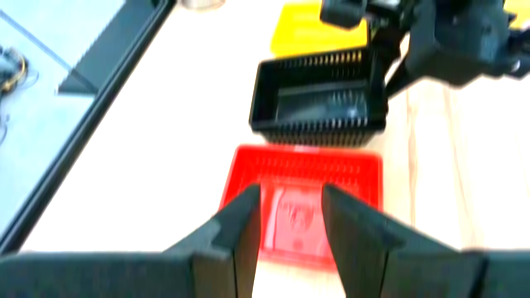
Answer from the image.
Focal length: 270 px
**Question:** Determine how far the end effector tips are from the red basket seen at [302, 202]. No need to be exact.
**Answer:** 21 cm

